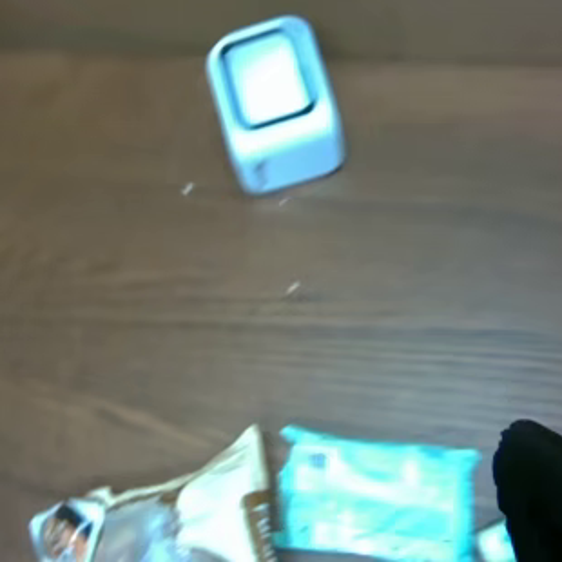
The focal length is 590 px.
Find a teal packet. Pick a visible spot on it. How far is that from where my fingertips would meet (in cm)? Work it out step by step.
Where the fingertips would meet: pixel (214, 449), depth ~ 9.5 cm
Teal packet: pixel (372, 495), depth ~ 38.1 cm
Ahead = object depth - fingertip depth = 38.1 - 9.5 = 28.6 cm
Right of the fingertips ~ 10.2 cm
Down from the fingertips ~ 13.6 cm
Straight-line distance = sqrt(ahead**2 + right**2 + down**2) = sqrt(28.6**2 + 10.2**2 + 13.6**2) = 33.3 cm
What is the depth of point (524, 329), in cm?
42.8
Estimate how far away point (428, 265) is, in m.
0.468
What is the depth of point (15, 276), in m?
0.566
